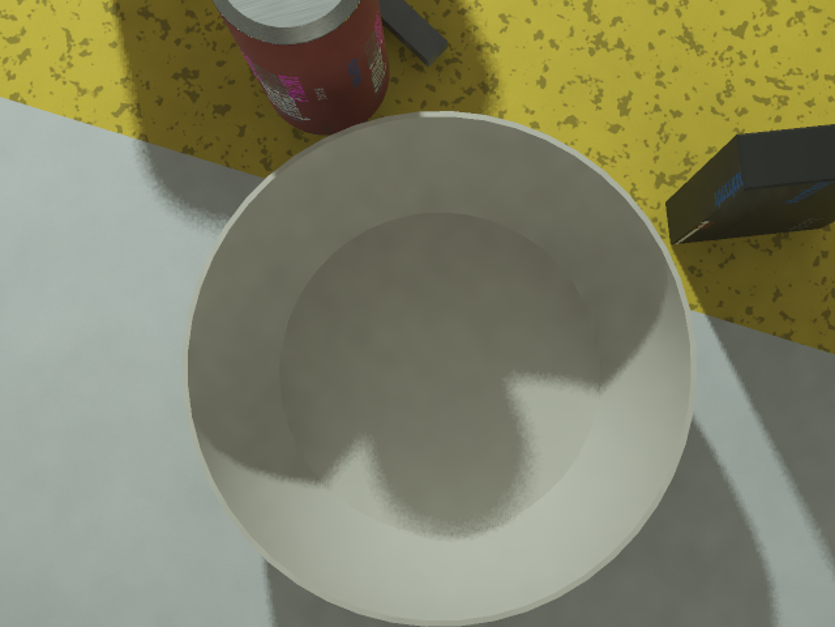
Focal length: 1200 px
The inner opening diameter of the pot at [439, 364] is 176 mm.
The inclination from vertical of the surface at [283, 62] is 0 degrees.
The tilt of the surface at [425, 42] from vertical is 90 degrees.
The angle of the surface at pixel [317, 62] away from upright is 0 degrees.
